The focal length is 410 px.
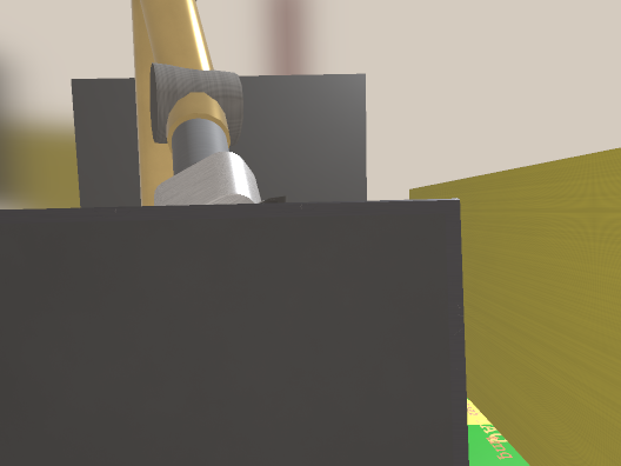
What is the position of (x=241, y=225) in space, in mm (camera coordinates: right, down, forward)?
(-41, -4, 248)

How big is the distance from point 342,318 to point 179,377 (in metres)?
0.104

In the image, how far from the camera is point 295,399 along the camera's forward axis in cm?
23.8

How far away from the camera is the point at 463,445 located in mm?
233

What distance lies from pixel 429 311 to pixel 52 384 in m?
0.231

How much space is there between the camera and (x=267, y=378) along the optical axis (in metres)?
0.240

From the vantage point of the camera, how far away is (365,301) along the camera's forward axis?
0.793 ft

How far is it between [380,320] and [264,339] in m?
0.070

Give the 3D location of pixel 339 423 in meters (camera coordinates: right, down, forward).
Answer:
(0.017, 0.111, 0.236)

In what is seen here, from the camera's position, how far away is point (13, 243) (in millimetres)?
252

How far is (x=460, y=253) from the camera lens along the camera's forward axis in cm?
24.3

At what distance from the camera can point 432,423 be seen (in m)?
0.234

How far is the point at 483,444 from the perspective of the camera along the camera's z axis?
362 mm

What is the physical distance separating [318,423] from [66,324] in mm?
163

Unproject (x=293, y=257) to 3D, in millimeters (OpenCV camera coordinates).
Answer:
(-10, 15, 246)

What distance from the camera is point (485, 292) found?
673 mm
